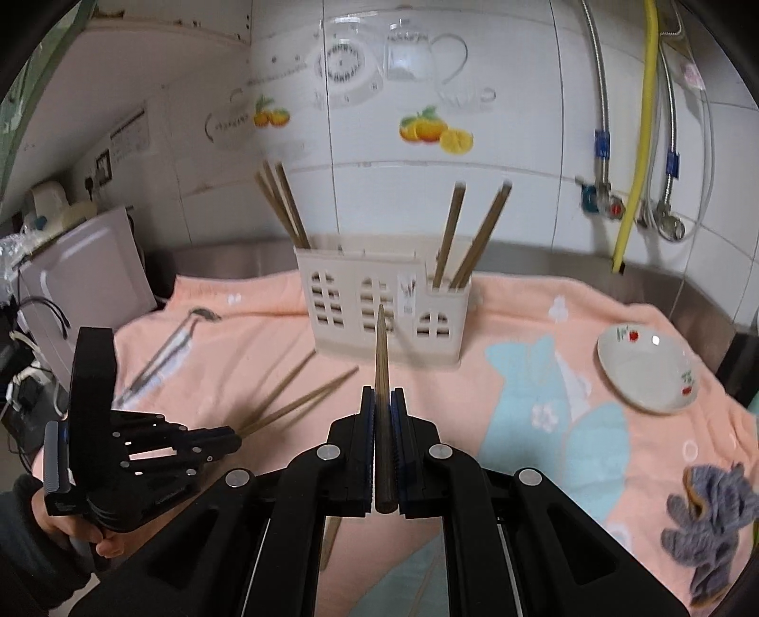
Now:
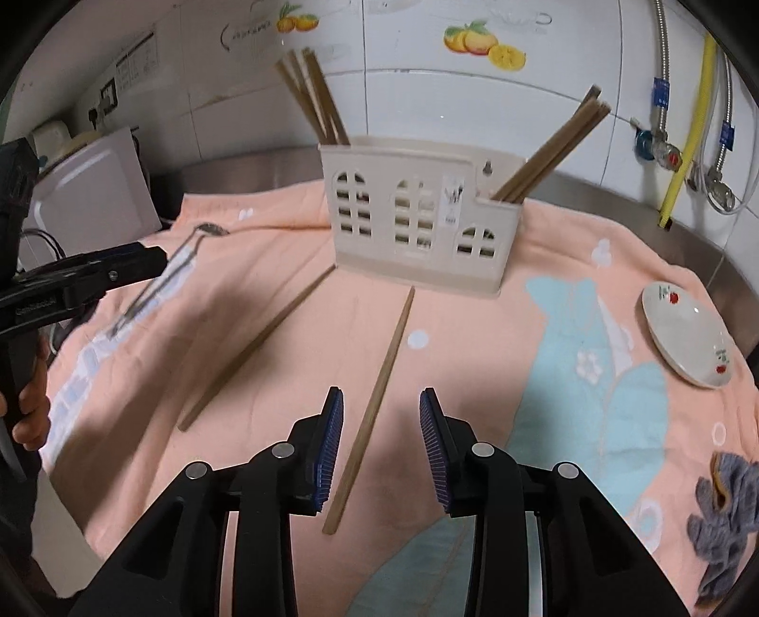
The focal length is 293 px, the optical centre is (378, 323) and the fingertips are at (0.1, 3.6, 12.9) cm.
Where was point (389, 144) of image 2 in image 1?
[352, 246]
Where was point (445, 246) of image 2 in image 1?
[406, 331]
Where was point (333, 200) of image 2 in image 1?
[309, 296]
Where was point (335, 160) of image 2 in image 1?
[309, 263]
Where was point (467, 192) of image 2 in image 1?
[419, 286]
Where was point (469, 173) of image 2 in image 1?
[419, 270]
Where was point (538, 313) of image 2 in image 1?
[496, 377]
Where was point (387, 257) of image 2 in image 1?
[359, 342]
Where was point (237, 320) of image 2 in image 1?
[234, 399]
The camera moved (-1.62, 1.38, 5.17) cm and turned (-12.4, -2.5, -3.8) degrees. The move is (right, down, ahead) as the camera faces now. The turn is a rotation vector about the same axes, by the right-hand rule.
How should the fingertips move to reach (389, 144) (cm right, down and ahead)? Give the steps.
In image 1: (352, 246)
Lens distortion: too large to triangulate
Depth ≈ 26.4 cm
Right of the camera ≈ 1.1 cm
Down from the camera ≈ -18.5 cm
Offset = (right, down, depth) - fingertips = (1.1, -18.5, 26.4) - (0.1, 3.6, 12.9) = (1.0, -22.1, 13.5) cm
Between the fingers? no
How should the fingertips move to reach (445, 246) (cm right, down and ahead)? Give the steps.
In image 1: (406, 331)
Lens distortion: too large to triangulate
Depth ≈ 26.5 cm
Right of the camera ≈ 6.3 cm
Down from the camera ≈ -7.3 cm
Offset = (right, down, depth) - fingertips = (6.3, -7.3, 26.5) - (0.1, 3.6, 12.9) = (6.2, -10.9, 13.6) cm
Between the fingers? no
